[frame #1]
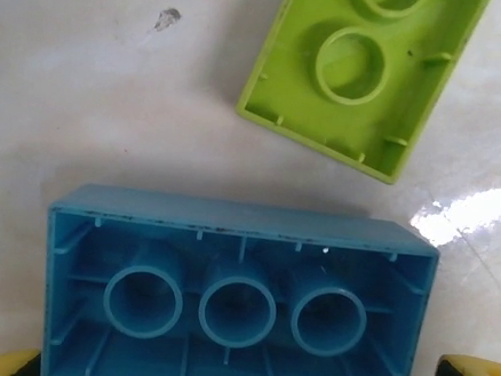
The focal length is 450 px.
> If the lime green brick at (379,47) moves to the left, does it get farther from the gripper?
no
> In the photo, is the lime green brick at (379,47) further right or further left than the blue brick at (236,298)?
right
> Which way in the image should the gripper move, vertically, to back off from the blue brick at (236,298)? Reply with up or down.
down
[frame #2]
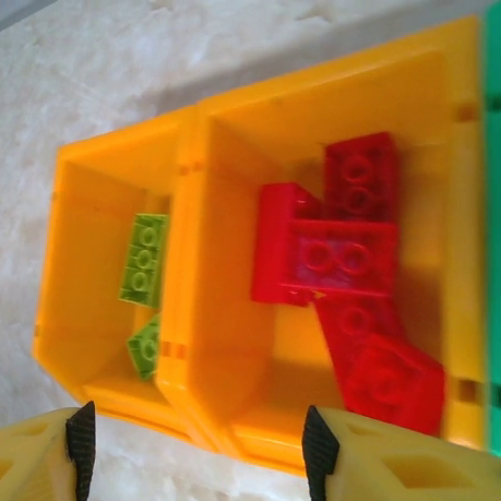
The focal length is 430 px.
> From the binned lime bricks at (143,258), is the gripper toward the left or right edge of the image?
right
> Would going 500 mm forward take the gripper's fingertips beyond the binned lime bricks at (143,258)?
yes
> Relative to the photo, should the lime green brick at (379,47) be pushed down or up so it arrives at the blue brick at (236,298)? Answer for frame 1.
down
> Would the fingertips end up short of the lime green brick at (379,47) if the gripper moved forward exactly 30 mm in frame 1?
no
